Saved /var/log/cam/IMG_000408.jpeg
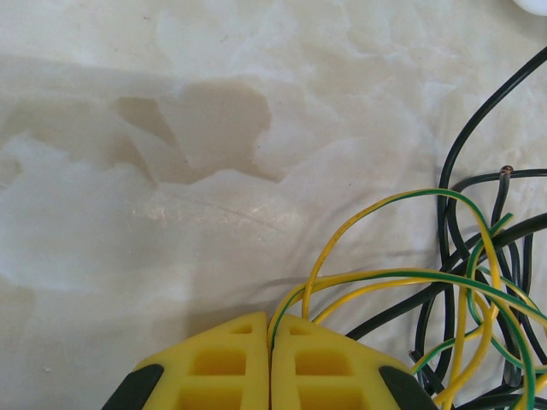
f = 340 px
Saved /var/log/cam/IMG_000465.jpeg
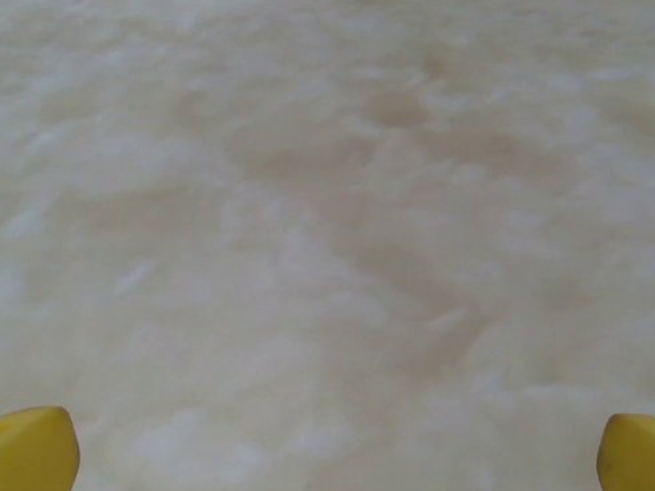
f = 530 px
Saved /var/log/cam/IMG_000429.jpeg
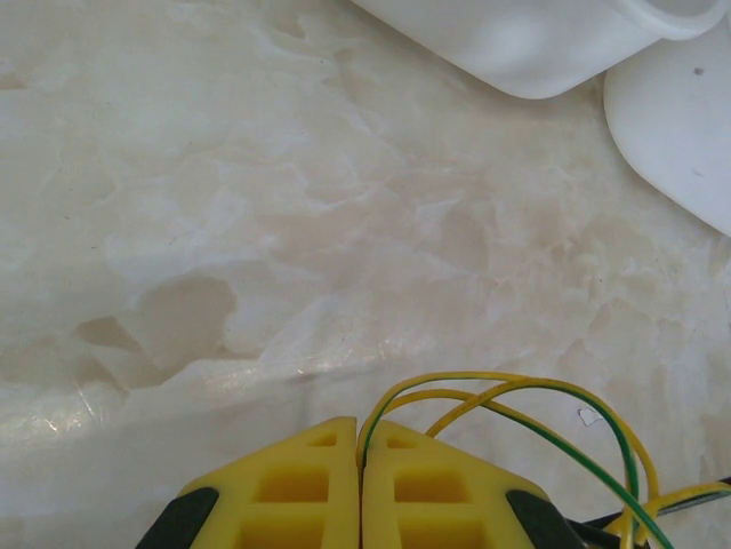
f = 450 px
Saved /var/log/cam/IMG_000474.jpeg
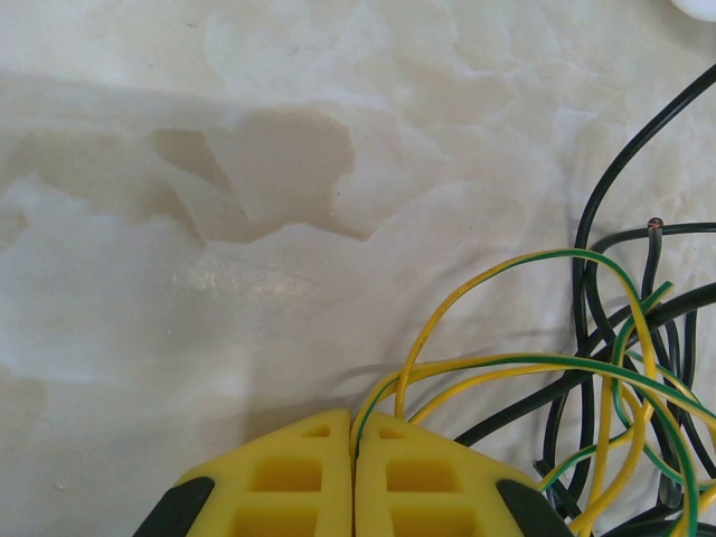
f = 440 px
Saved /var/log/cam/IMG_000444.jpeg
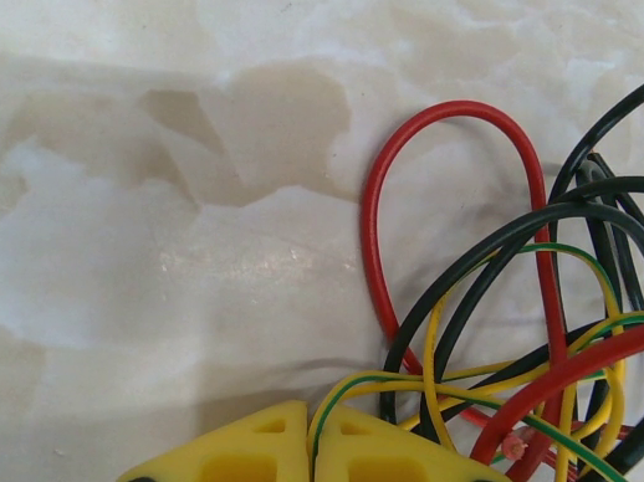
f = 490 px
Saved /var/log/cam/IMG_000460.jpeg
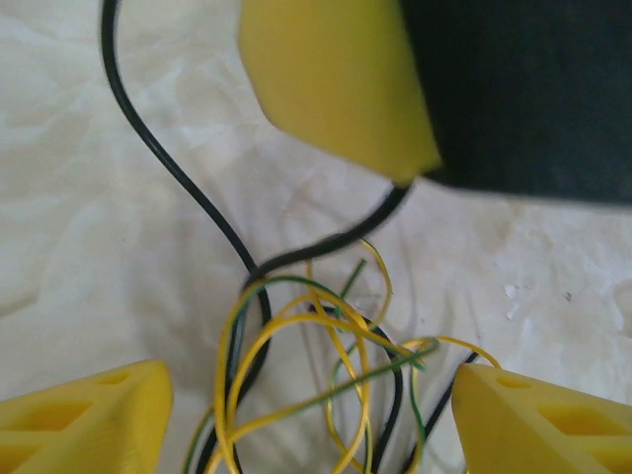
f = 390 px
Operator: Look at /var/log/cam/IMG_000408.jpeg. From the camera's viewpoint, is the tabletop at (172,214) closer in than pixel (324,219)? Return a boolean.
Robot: true
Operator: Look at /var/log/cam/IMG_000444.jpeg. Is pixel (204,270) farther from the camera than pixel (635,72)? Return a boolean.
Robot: false
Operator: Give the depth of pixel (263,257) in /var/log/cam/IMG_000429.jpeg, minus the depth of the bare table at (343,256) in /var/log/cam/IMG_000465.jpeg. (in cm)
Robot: -7.4 cm
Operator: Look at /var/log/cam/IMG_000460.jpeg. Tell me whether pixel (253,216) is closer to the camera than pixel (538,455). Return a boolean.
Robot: false
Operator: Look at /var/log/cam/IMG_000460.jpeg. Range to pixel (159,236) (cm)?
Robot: 12.3 cm
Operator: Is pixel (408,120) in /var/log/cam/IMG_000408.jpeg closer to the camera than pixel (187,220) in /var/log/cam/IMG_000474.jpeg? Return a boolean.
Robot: false
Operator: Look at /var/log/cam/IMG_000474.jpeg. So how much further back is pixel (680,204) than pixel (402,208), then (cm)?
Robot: 6.4 cm
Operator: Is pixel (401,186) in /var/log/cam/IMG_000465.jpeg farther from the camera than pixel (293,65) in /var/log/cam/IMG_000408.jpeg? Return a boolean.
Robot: true
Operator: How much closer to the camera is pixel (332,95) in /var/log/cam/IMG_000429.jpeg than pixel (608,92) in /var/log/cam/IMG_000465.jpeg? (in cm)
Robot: 14.7 cm
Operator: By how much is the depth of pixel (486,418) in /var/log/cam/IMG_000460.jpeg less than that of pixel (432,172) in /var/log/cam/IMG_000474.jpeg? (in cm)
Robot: 2.7 cm
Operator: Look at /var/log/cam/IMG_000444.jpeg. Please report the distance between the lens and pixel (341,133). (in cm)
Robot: 9.9 cm
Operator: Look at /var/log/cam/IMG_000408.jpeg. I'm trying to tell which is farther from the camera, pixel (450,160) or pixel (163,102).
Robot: pixel (450,160)
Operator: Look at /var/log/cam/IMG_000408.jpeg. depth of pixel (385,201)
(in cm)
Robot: 11.6 cm
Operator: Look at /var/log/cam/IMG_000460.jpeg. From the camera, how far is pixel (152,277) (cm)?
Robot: 11.8 cm
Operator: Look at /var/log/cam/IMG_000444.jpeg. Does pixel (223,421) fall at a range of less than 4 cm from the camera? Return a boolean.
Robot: false
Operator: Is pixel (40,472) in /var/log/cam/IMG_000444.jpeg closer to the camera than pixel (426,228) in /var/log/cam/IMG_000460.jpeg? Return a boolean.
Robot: true
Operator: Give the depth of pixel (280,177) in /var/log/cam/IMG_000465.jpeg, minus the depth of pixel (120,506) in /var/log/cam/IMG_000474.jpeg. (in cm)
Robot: 16.7 cm
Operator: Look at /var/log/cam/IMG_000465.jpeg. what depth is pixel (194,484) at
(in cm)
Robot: 14.8 cm
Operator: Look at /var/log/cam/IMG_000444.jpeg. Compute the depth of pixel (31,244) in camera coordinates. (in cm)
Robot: 7.4 cm
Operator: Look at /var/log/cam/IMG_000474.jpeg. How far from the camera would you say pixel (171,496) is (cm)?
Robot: 6.0 cm
